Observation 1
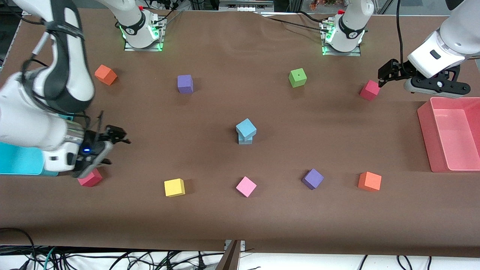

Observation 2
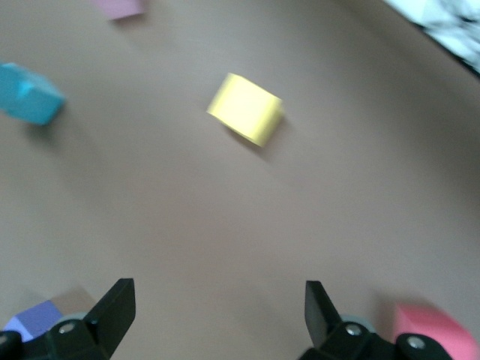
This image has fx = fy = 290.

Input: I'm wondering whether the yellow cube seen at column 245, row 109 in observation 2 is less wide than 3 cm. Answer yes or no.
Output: No
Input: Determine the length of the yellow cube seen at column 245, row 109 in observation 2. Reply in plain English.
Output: The actual length of the yellow cube seen at column 245, row 109 in observation 2 is close to 10 cm.
